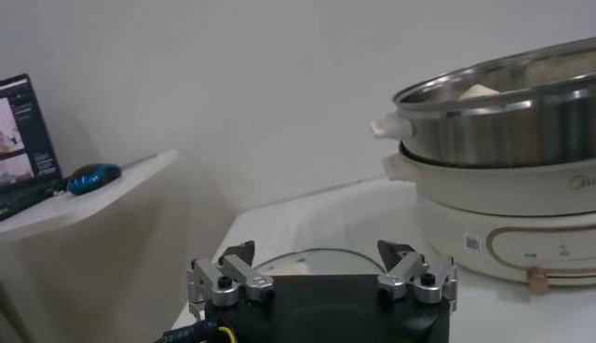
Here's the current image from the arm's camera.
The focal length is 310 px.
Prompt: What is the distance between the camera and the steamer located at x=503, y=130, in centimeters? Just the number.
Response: 28.6

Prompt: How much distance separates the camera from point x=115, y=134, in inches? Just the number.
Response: 30.4

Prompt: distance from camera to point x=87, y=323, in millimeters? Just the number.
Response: 980

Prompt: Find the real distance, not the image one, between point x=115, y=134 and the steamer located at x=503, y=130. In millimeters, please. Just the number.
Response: 824

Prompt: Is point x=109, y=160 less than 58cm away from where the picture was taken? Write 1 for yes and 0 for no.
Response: 0

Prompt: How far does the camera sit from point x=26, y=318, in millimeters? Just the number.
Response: 993

